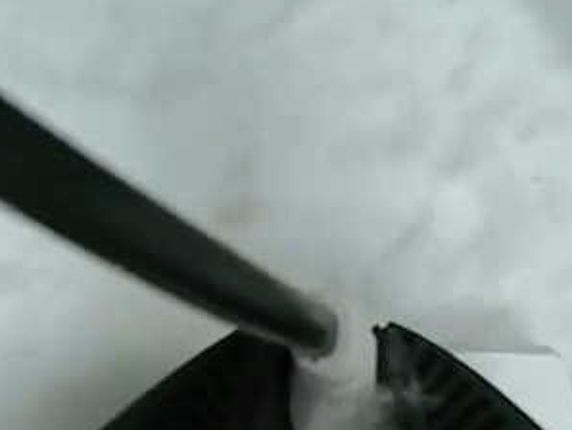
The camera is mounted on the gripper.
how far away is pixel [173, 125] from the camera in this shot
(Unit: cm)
18.3 cm
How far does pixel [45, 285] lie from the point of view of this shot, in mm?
169 mm
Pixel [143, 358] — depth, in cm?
16.2 cm
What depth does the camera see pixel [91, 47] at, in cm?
19.2 cm
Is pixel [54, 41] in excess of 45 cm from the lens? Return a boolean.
false
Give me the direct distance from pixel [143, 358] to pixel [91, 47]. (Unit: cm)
7.1 cm
